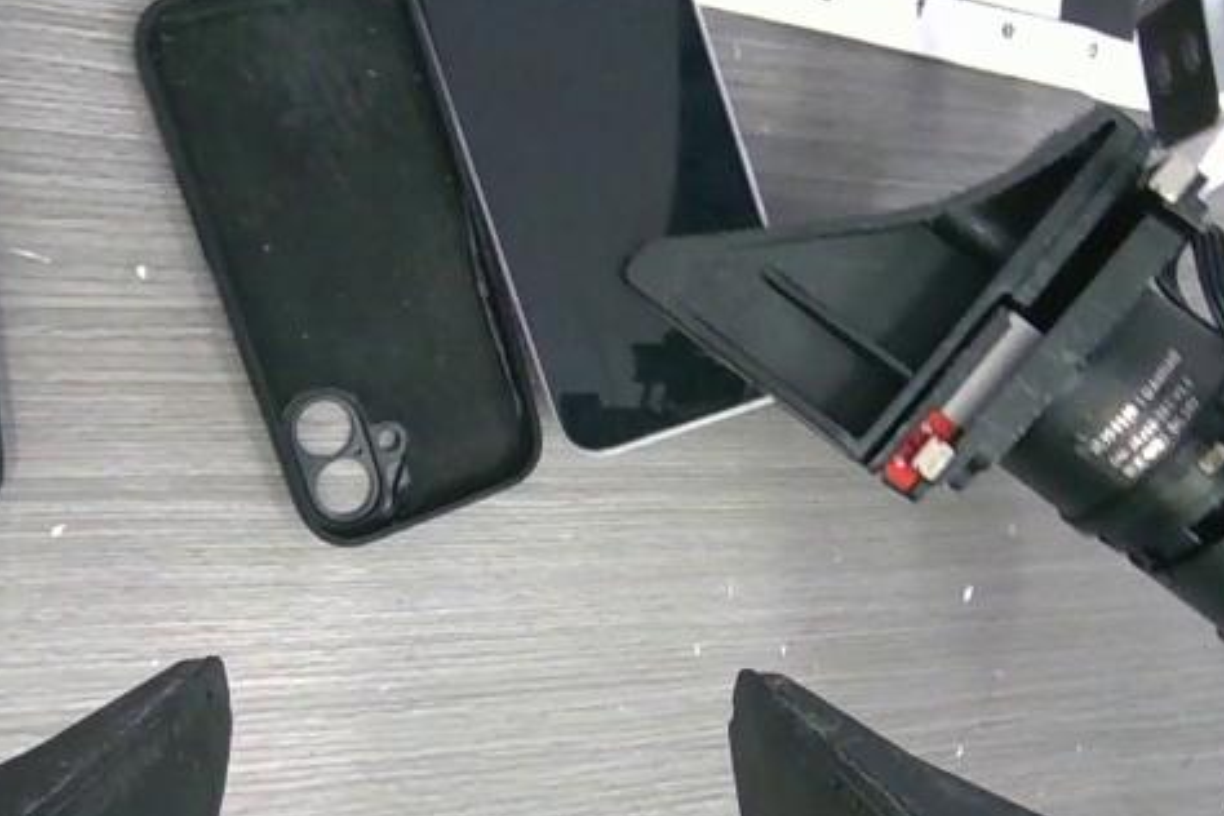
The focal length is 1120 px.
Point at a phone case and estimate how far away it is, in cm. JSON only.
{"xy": [287, 73], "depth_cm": 29.7}
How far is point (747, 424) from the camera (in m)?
0.368
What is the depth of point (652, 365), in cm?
31.4
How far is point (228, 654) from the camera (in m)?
0.324
